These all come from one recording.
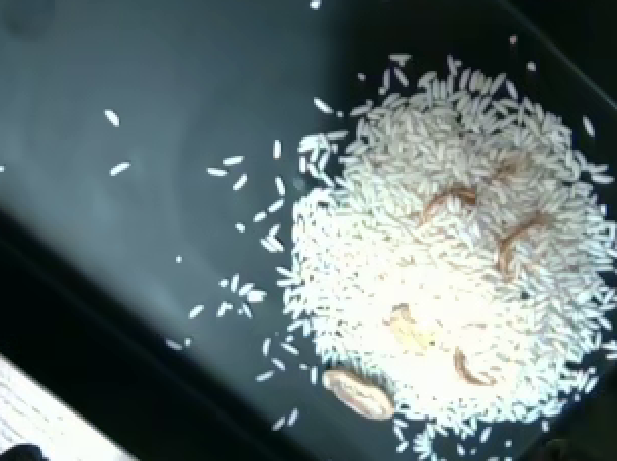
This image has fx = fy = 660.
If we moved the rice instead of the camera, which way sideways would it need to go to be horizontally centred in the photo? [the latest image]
left
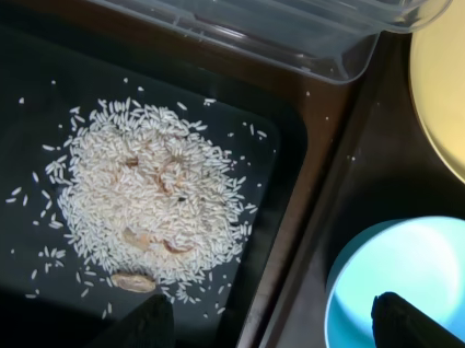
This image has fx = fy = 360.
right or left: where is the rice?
left
